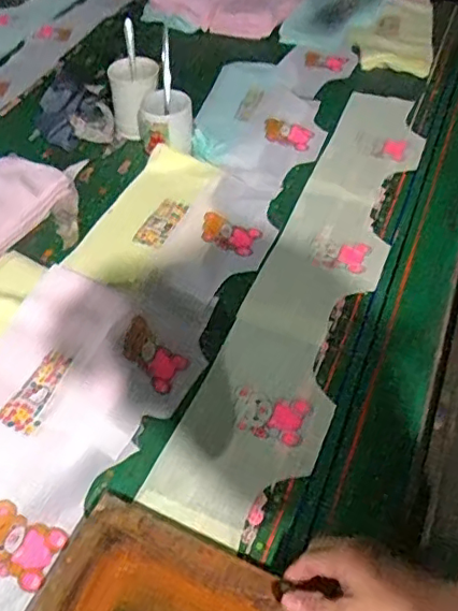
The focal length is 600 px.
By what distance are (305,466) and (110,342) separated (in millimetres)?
251

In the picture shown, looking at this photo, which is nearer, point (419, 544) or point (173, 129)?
point (419, 544)

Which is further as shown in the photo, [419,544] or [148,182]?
[148,182]

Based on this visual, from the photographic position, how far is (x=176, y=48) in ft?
4.25

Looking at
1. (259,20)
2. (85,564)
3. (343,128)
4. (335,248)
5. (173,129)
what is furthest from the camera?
(259,20)

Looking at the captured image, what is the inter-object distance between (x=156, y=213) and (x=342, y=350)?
33.6 cm

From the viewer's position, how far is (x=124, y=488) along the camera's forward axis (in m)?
0.62

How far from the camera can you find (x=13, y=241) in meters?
0.83

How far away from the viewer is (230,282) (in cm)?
80.1

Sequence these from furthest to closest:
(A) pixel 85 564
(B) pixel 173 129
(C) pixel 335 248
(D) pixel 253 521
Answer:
1. (B) pixel 173 129
2. (C) pixel 335 248
3. (D) pixel 253 521
4. (A) pixel 85 564

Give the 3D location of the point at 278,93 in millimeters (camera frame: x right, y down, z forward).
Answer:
(89, -377, 1068)

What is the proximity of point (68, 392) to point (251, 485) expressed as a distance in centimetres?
21.1

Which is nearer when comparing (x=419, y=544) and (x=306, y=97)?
(x=419, y=544)

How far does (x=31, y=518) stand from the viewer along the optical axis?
1.891 ft

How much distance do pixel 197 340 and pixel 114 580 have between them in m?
0.29

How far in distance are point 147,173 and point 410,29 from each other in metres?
0.70

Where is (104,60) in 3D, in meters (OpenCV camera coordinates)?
(-0.242, -0.477, 1.151)

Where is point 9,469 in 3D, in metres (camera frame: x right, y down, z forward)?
(-0.215, 0.161, 0.582)

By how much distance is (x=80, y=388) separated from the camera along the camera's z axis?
0.62m

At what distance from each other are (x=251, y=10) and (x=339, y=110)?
30.4cm

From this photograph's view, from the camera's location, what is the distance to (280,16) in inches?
46.94

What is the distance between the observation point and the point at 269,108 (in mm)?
1044

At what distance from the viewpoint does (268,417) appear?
0.67 m
